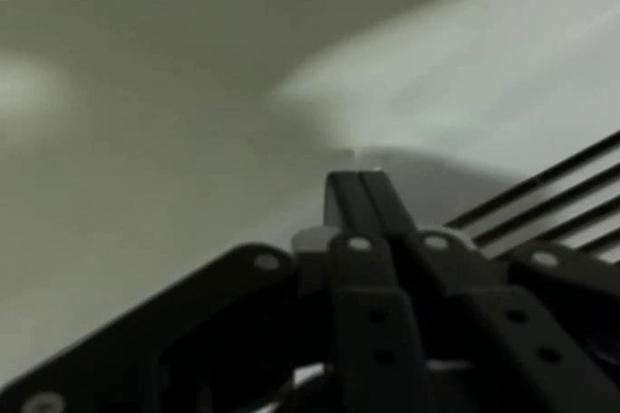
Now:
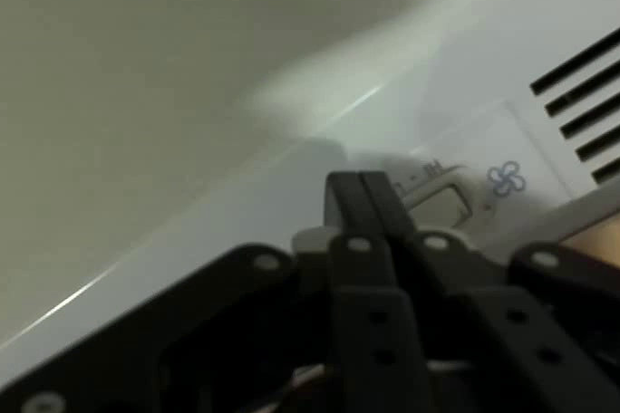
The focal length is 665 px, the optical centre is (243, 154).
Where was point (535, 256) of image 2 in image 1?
on the gripper
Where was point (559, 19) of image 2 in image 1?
[472, 169]
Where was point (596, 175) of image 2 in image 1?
hidden
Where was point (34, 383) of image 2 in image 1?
on the gripper
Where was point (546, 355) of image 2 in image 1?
on the gripper
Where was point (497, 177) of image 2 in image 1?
hidden
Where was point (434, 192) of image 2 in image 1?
hidden
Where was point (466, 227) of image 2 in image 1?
hidden
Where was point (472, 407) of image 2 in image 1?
on the gripper
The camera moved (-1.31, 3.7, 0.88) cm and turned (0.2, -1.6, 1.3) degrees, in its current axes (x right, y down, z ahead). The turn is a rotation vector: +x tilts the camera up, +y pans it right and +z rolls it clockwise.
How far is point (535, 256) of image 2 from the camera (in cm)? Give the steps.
In image 1: it moves with the camera, so can't triangulate
Depth by eye ~ 12.2 cm
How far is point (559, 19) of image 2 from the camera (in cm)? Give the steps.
In image 1: (472, 169)
Lens distortion: small
Corrected for the turn = (472, 169) rotated by (-0.2, 1.6, -1.3) degrees = (493, 166)
Disparity in y = 166 - 19 = 147 px
Pixels from centre = 166 - 154 = 12 px
Depth = (focal length * move down - pixels from centre * move ahead) / disparity = (665 * 3.7 - 12 * 0.88) / 147 = (2460.5 - 10.56) / 147 = 2449.94 / 147 = 16.7 cm
